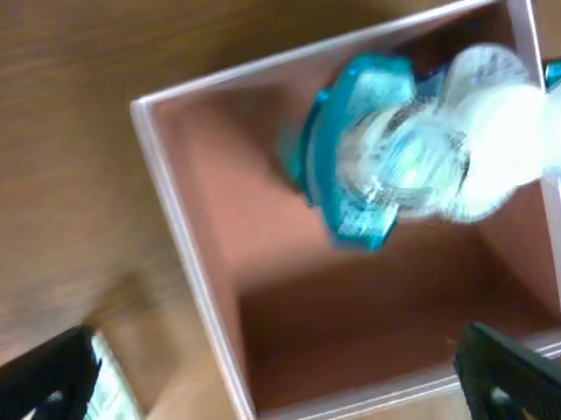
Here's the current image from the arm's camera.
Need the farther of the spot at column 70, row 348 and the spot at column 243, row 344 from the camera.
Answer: spot at column 243, row 344
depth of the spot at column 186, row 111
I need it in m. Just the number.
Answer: 0.269
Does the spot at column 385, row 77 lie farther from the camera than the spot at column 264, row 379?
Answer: no
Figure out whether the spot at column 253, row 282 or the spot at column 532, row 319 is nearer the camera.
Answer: spot at column 532, row 319
